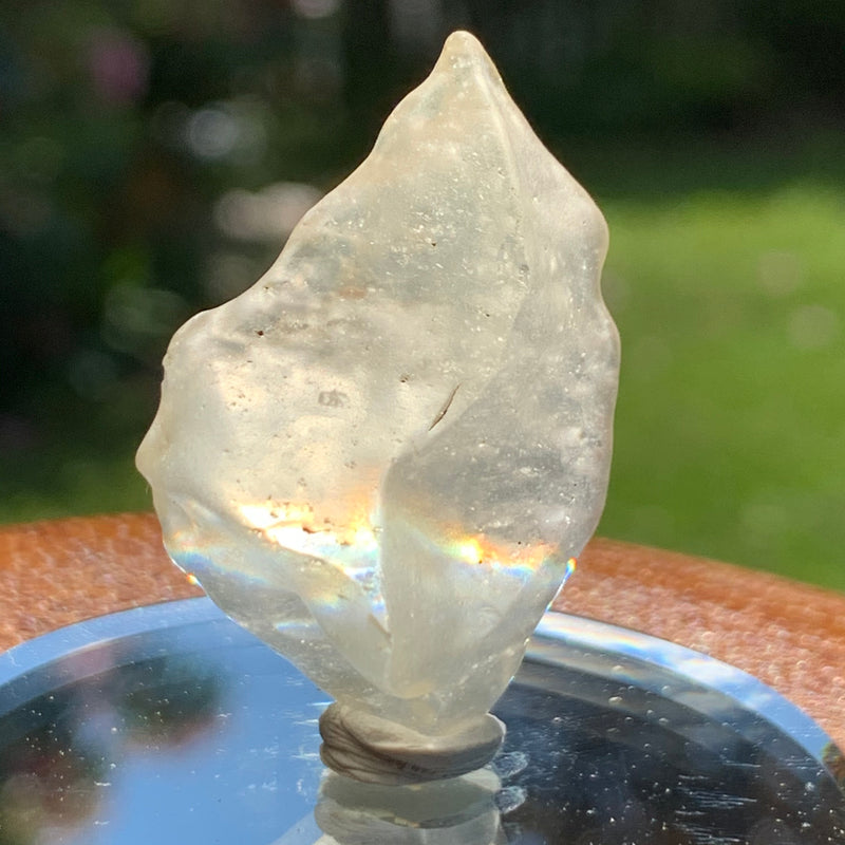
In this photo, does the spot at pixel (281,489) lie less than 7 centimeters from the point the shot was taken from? no
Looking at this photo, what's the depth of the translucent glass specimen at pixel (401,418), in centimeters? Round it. about 11 centimeters
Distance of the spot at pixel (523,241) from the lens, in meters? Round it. about 0.11 meters
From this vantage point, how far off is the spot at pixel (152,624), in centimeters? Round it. about 14 centimeters
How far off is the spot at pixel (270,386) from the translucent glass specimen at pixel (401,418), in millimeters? about 7 millimeters
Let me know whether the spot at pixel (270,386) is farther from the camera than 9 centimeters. yes
